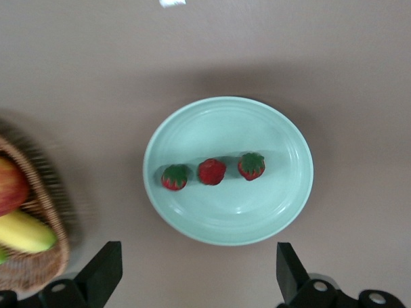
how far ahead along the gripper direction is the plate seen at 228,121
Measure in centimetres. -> 14.2 cm forward.
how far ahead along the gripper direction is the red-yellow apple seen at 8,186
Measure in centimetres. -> 13.5 cm forward.
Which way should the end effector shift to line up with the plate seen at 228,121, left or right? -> My answer: right.
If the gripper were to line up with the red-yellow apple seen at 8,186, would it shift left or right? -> Left, no doubt.
